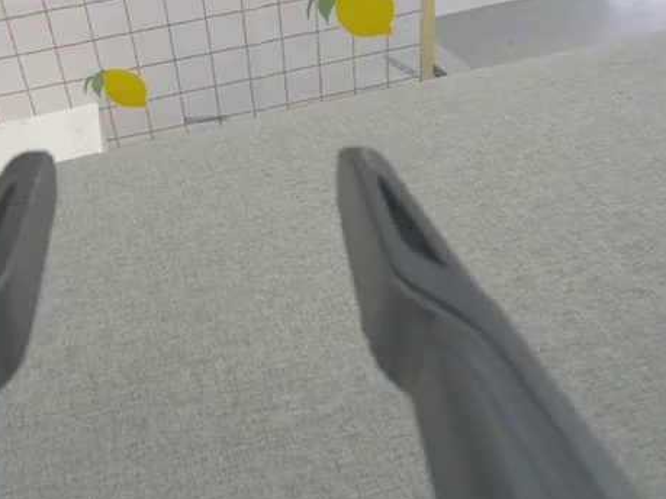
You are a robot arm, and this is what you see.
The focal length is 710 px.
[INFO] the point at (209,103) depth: 0.96 meters
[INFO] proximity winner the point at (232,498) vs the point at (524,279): the point at (232,498)
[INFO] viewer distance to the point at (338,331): 0.29 meters
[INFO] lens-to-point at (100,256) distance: 0.33 meters
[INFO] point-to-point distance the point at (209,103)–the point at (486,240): 0.70 meters
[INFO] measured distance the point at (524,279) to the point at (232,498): 0.15 meters
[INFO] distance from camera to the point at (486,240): 0.33 meters
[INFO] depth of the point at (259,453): 0.25 meters
